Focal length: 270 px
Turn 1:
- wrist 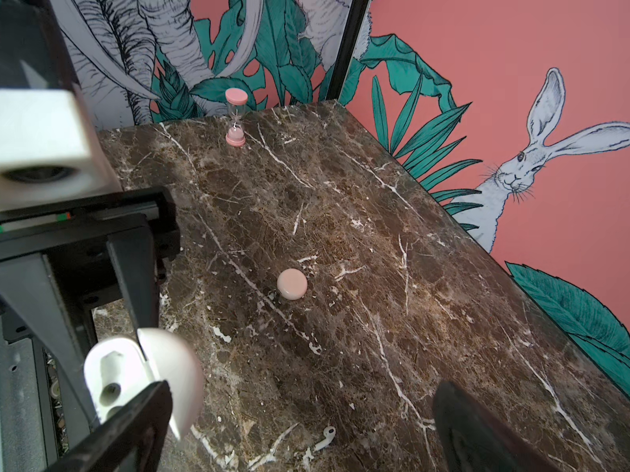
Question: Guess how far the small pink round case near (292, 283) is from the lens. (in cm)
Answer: 41.7 centimetres.

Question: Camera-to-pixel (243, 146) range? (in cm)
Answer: 60.2 centimetres.

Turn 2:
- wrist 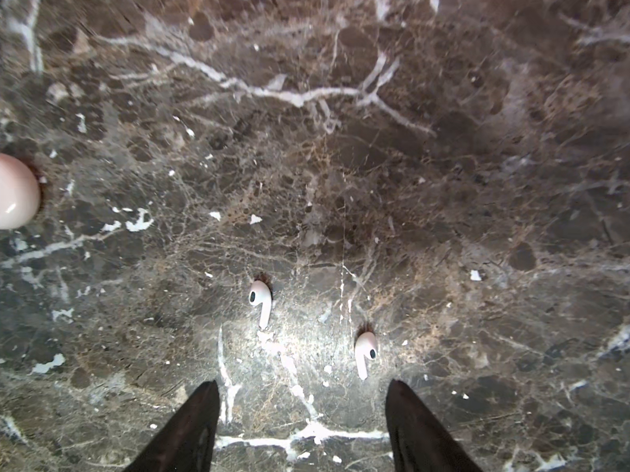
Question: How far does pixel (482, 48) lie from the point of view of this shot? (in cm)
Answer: 16.6 centimetres.

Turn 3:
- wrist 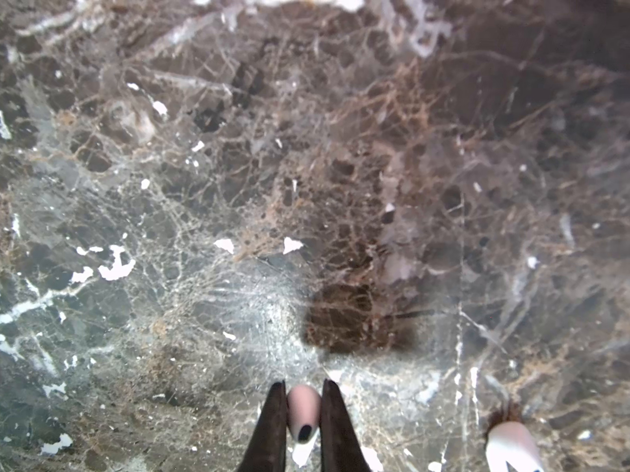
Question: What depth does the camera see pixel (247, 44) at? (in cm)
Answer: 9.0 centimetres.

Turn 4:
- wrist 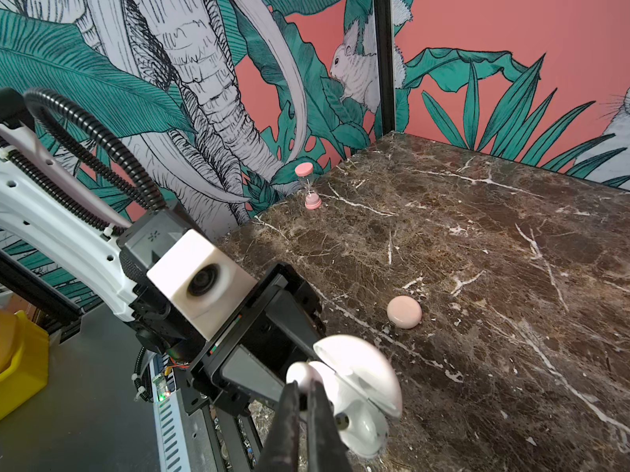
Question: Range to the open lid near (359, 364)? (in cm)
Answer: 12.2 centimetres.

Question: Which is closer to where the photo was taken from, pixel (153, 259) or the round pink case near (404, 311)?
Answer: Pixel (153, 259).

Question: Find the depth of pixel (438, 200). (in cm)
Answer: 58.7 centimetres.

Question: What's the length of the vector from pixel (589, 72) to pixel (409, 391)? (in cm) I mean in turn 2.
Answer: 20.3 centimetres.

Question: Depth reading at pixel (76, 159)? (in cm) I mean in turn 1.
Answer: 7.5 centimetres.

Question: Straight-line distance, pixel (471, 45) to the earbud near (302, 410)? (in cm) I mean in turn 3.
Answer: 11.7 centimetres.

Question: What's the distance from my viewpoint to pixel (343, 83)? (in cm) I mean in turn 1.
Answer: 83.7 centimetres.

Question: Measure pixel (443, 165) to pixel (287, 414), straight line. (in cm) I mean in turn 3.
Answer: 9.2 centimetres.

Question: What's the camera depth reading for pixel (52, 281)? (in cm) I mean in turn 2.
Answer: 19.0 centimetres.

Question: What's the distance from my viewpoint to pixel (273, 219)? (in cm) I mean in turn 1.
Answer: 50.5 centimetres.

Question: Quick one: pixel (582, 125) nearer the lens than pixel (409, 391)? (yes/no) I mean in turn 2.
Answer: No.

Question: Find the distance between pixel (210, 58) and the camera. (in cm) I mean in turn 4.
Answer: 55.3 centimetres.

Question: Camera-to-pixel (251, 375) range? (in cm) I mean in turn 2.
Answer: 19.0 centimetres.

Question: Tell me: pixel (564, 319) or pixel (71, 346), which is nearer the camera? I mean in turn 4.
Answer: Pixel (564, 319).

